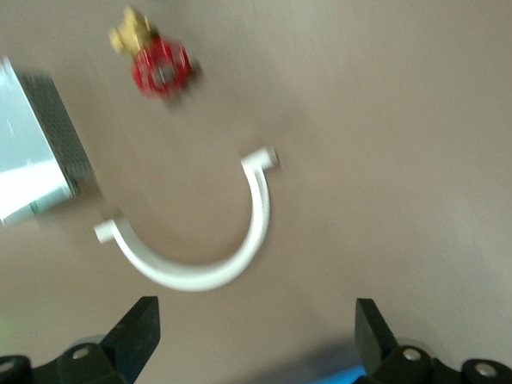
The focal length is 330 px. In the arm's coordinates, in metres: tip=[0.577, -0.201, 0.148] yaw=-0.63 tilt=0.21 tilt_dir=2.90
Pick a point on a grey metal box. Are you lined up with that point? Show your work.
Grey metal box: pixel (40, 161)
Spot straight below the gripper: (299, 228)
Error right in the image ≈ -0.242 m
Error up in the image ≈ 0.067 m
Image right, in the arm's axes = (cos(yaw), sin(yaw)) = (cos(-0.63), sin(-0.63)) = (0.808, -0.589)
Image up, in the arm's axes = (-sin(yaw), cos(yaw)) = (0.589, 0.808)
Move = error right * image right + error up * image up = -0.242 * (0.808, -0.589) + 0.067 * (0.589, 0.808) = (-0.156, 0.197) m
Target = tip + move = (0.577, -0.201) + (-0.156, 0.197) = (0.421, -0.004) m
Length of the move = sqrt((-0.156)^2 + 0.197^2) = 0.251 m
Lined up (within 0.02 m)? 0.251 >= 0.02, so no
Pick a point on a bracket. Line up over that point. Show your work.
Bracket: pixel (203, 279)
Spot straight below the gripper: (299, 228)
Error right in the image ≈ -0.090 m
Error up in the image ≈ -0.047 m
Image right, in the arm's axes = (cos(yaw), sin(yaw)) = (cos(-0.63), sin(-0.63)) = (0.808, -0.589)
Image up, in the arm's axes = (-sin(yaw), cos(yaw)) = (0.589, 0.808)
Move = error right * image right + error up * image up = -0.090 * (0.808, -0.589) + (-0.047) * (0.589, 0.808) = (-0.100, 0.015) m
Target = tip + move = (0.577, -0.201) + (-0.100, 0.015) = (0.477, -0.186) m
Length of the move = sqrt((-0.100)^2 + 0.015^2) = 0.101 m
Lined up to begin with (within 0.02 m)? 0.101 >= 0.02, so no
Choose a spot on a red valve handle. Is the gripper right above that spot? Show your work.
Red valve handle: pixel (159, 66)
Spot straight below the gripper: (299, 228)
Error right in the image ≈ -0.108 m
Error up in the image ≈ 0.145 m
Image right, in the arm's axes = (cos(yaw), sin(yaw)) = (cos(-0.63), sin(-0.63)) = (0.808, -0.589)
Image up, in the arm's axes = (-sin(yaw), cos(yaw)) = (0.589, 0.808)
Move = error right * image right + error up * image up = -0.108 * (0.808, -0.589) + 0.145 * (0.589, 0.808) = (-0.002, 0.181) m
Target = tip + move = (0.577, -0.201) + (-0.002, 0.181) = (0.575, -0.020) m
Length of the move = sqrt((-0.002)^2 + 0.181^2) = 0.181 m
Lined up (within 0.02 m)? 0.181 >= 0.02, so no
